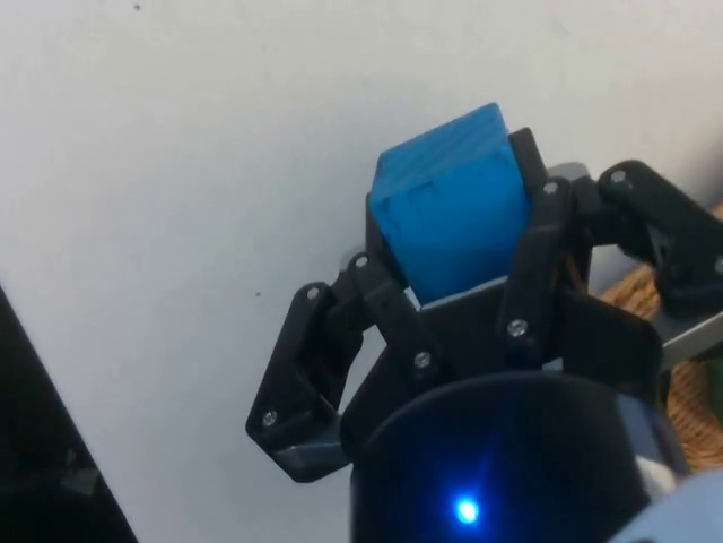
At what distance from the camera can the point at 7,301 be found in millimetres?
486

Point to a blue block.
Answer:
(451,216)

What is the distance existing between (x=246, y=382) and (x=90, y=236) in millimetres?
145

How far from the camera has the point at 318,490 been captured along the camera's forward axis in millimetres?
529

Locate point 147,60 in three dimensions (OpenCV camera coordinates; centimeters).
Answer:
(-12.5, -12.8, 39.9)

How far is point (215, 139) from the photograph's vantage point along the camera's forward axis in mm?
415

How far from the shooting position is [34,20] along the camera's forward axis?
0.40m

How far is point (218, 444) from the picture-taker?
0.52m

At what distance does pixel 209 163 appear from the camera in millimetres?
422

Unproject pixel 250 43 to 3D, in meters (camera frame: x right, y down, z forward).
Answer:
(-0.064, -0.134, 0.388)

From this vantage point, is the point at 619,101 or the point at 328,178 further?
the point at 328,178

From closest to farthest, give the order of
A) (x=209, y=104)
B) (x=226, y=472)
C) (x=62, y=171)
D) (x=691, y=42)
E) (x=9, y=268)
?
(x=691, y=42), (x=209, y=104), (x=62, y=171), (x=9, y=268), (x=226, y=472)

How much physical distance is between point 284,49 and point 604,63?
0.17m

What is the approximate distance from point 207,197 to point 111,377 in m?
0.17

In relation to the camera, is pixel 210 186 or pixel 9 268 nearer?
pixel 210 186

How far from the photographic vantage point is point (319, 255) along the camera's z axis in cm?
44.0

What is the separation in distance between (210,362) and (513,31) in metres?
0.29

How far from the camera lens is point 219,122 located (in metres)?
0.41
